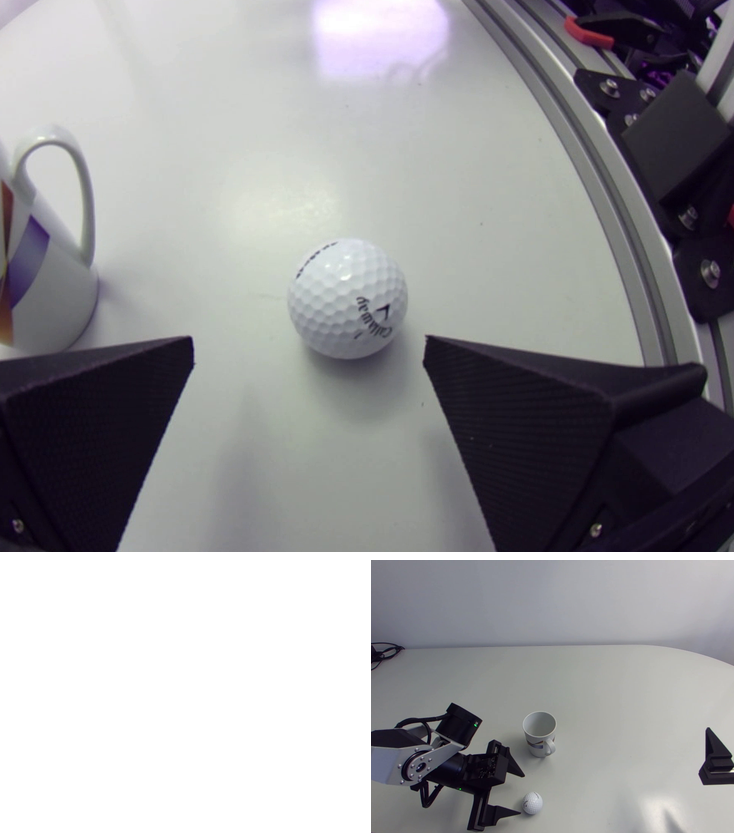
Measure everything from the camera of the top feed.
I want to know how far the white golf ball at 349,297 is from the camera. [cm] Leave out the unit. 11.8
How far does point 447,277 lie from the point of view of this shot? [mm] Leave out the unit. 167
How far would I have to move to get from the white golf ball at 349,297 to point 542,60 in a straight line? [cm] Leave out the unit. 21.5
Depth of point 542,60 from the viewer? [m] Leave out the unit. 0.206
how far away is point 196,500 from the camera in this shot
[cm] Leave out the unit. 11.9
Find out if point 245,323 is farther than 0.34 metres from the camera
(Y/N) N.
